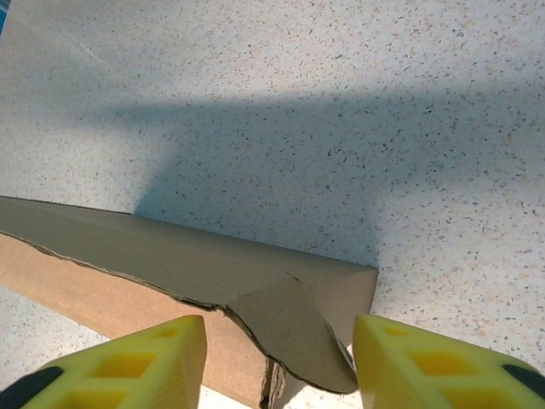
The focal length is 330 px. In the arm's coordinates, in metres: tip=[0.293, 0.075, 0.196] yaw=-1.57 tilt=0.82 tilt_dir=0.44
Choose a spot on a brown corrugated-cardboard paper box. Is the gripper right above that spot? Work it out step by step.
Brown corrugated-cardboard paper box: pixel (278, 307)
Where the gripper would land: (278, 331)
Gap right in the picture: about -0.003 m
Gap up in the picture: about 0.006 m
Picture right, in the arm's axes = (cos(yaw), sin(yaw)) = (cos(-1.57), sin(-1.57)) = (0.001, -1.000)
Picture up, in the arm's axes = (-sin(yaw), cos(yaw)) = (1.000, 0.001)
Move = gap right * picture right + gap up * picture up = -0.003 * (0.001, -1.000) + 0.006 * (1.000, 0.001) = (0.006, 0.003) m
Target = tip + move = (0.293, 0.075) + (0.006, 0.003) = (0.299, 0.078) m
Distance to move = sqrt(0.006^2 + 0.003^2) = 0.007 m
Lined up (within 0.02 m)? 0.007 < 0.02, so yes
